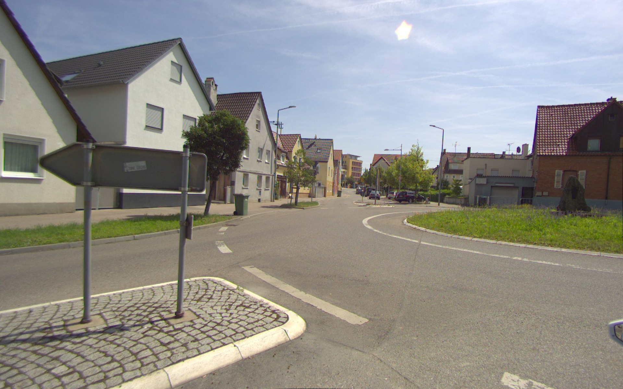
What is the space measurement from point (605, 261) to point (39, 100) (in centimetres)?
1809

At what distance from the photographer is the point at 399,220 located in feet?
49.8

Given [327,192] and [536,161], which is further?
[327,192]

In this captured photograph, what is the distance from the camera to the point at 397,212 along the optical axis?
19.3m

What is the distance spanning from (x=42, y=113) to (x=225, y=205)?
10324 mm

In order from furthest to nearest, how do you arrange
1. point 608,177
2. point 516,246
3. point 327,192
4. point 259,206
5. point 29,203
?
point 327,192 > point 608,177 > point 259,206 > point 29,203 > point 516,246

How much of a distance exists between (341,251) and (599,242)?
699cm

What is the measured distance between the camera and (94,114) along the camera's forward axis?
16.3 m

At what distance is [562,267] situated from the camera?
656 cm

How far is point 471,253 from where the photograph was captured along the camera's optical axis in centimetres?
773

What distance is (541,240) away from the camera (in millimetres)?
9100

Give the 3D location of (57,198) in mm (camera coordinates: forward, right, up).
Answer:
(12741, -10237, -69)

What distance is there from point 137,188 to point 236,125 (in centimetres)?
1038

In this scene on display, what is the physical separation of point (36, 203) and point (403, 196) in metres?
36.9

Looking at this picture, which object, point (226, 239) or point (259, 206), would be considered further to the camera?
point (259, 206)

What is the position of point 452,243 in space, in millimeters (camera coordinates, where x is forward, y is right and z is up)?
(8990, 3889, -1269)

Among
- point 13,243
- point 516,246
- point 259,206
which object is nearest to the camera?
point 13,243

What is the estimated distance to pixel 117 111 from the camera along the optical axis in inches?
614

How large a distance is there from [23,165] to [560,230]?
1892 cm

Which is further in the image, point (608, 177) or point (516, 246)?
point (608, 177)

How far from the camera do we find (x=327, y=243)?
8530 mm

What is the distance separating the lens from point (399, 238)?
985cm

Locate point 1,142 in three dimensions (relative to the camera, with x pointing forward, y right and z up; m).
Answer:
(11.33, -11.09, 1.87)
